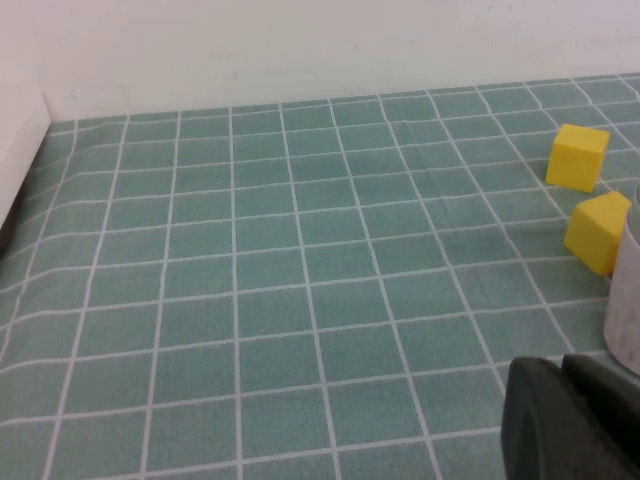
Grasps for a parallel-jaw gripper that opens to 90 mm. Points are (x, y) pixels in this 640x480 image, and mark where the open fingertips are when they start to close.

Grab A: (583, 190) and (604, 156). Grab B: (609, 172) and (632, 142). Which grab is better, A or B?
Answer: A

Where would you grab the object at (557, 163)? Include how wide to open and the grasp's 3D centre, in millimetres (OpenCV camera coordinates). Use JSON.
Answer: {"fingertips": [[538, 160], [612, 176]], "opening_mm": 60, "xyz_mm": [213, -67, 518]}

